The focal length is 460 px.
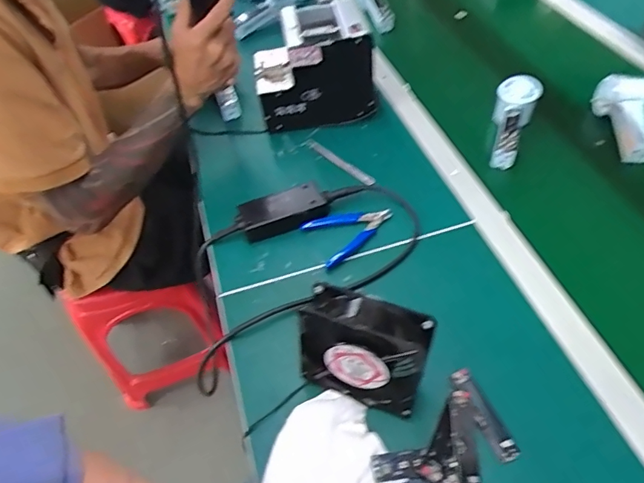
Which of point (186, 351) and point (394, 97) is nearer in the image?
point (394, 97)

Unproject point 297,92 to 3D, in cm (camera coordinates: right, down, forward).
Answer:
(-3.8, -23.3, 72.5)

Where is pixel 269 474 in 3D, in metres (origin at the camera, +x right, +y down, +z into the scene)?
(-0.050, 0.222, 0.441)

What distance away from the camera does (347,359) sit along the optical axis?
43.5cm

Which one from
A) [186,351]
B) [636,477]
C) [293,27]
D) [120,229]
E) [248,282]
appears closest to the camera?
[636,477]

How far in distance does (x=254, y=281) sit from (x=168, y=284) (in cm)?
47.0

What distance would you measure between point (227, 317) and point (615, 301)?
59.3cm

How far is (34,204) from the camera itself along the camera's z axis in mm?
735

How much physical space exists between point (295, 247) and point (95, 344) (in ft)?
2.361

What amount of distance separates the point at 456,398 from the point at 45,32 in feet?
2.308

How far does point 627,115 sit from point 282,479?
0.698m

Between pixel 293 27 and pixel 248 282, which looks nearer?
pixel 248 282

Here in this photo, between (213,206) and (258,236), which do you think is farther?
(213,206)

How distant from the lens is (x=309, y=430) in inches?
18.03

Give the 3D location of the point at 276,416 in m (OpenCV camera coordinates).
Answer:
(-0.047, 0.181, 0.481)

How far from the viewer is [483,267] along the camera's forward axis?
1.889ft

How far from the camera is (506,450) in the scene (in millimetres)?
444

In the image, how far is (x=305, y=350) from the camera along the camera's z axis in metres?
0.464

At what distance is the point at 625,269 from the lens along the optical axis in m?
0.720

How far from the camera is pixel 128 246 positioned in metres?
0.844

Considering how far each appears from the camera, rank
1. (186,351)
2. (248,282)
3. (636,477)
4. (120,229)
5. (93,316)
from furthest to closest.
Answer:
1. (186,351)
2. (93,316)
3. (120,229)
4. (248,282)
5. (636,477)

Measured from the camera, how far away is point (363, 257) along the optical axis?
59.6 cm

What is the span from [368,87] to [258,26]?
0.421 metres
